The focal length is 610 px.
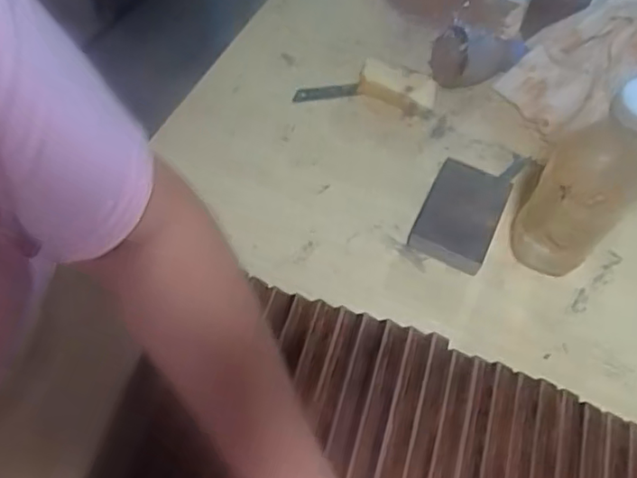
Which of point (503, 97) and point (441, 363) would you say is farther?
point (503, 97)

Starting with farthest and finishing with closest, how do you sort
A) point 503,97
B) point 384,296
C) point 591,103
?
point 503,97 → point 591,103 → point 384,296

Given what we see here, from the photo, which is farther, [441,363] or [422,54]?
[422,54]

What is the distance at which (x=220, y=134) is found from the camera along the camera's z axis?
0.619 meters

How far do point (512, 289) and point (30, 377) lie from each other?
16.38 inches

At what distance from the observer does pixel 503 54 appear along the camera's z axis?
2.168 feet

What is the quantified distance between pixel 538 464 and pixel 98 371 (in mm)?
331

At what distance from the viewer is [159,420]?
44.8 centimetres

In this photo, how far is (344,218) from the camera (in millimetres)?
593

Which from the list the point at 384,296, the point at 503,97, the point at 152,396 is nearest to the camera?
the point at 152,396

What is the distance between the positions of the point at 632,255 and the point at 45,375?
534mm

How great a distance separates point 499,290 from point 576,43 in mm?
291

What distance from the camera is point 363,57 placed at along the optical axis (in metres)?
0.692

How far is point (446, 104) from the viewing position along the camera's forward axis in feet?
2.170

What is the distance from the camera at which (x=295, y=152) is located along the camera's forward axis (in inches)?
24.66

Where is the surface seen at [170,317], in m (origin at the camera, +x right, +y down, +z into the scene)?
(-0.087, 0.046, 0.357)

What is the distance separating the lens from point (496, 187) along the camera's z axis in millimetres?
583

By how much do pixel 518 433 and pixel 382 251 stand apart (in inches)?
8.07

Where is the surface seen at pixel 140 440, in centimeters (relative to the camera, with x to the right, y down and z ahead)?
(-13.1, 14.8, 44.6)

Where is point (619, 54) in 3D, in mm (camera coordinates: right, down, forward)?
(304, -186, 613)

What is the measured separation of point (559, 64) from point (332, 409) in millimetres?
430

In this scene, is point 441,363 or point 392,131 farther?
point 392,131

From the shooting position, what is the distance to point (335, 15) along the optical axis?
2.289ft
